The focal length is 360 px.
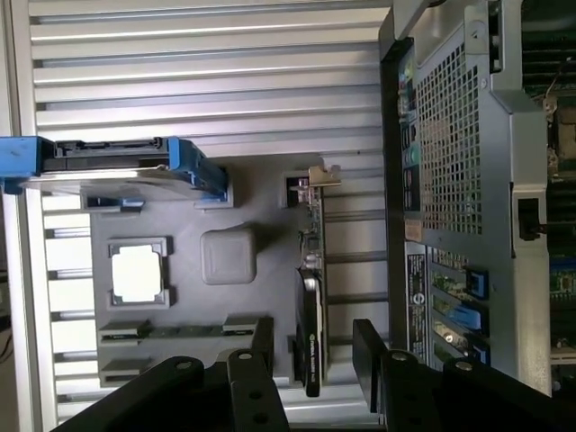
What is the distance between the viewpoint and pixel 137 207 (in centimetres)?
32.4

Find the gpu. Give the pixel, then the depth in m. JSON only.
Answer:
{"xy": [312, 271], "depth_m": 0.262}

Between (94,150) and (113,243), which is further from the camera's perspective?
(113,243)

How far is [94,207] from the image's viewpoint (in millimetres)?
291

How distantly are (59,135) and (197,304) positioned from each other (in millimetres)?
209

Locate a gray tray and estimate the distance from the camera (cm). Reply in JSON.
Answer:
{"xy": [235, 217], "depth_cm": 33.0}

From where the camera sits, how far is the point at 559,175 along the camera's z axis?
1.021 feet

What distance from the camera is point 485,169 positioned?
18.4cm

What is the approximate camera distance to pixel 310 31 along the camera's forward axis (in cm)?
33.1

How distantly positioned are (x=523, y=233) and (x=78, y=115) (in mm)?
369

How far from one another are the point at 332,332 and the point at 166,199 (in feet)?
0.648

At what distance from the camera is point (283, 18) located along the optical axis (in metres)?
0.331

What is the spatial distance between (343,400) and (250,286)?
142 millimetres

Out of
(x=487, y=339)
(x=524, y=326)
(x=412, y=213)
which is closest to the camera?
(x=524, y=326)

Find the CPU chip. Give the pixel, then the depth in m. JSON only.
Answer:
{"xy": [138, 273], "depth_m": 0.312}

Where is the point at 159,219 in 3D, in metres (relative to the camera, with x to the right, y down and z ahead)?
(-0.118, -0.001, 0.327)

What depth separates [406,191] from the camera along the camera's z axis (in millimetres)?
309

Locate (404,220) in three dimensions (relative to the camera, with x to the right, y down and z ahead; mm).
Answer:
(105, 0, 316)

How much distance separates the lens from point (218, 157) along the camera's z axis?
0.333 metres

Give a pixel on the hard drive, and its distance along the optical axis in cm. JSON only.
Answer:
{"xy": [118, 166], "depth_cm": 17.8}

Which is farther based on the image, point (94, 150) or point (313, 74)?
point (313, 74)
